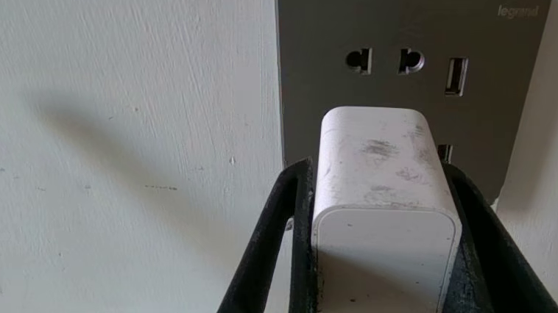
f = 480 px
Is the adapter seen at (384, 248) farther from the camera than the wall socket seen at (485, 36), or is it the other way around? Answer: the wall socket
How far into the scene is point (146, 21), counting from the camera (centimetres)? A rough figure will do. Answer: 17 cm
What's the distance to point (344, 14) from the camera position (centimetres)? A rough figure will do. Answer: 16 cm
need distance the adapter seen at (384, 248) to the wall socket seen at (485, 36)
(Unit: centimetres) A rough figure will do. Answer: 10 cm
In this photo, does point (152, 136) lie less than 40 cm from the point the shot was taken from? Write 1 for yes and 0 for no. Answer: 1
how much farther is point (115, 268) compared to point (363, 151)
(Unit: centimetres) A rough figure will do. Answer: 11 cm
